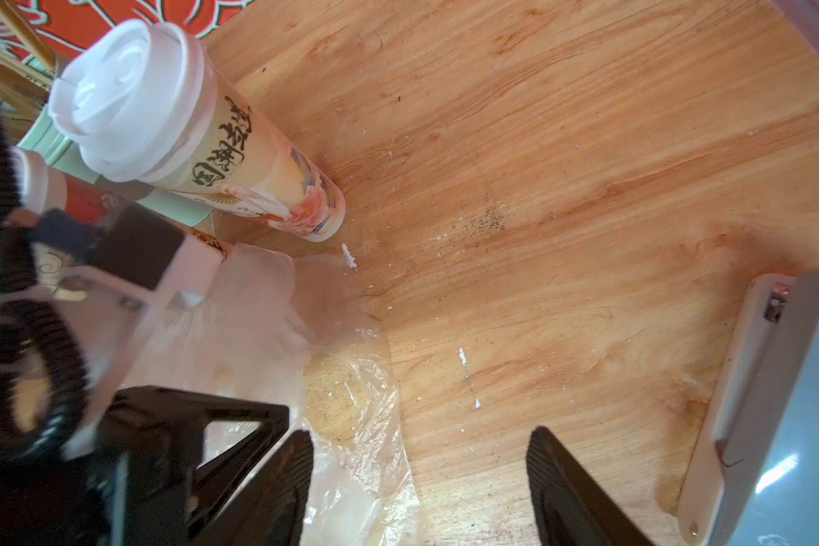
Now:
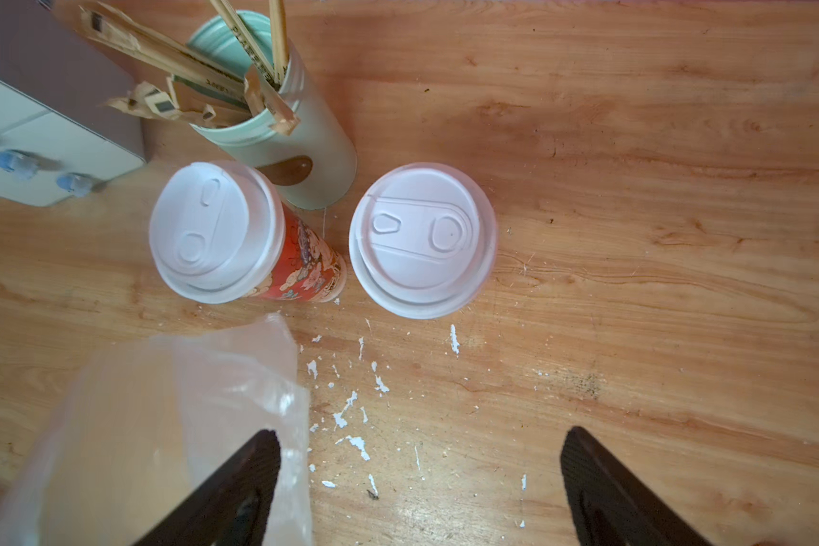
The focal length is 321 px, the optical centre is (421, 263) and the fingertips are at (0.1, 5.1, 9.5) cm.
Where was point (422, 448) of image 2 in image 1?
[351, 381]
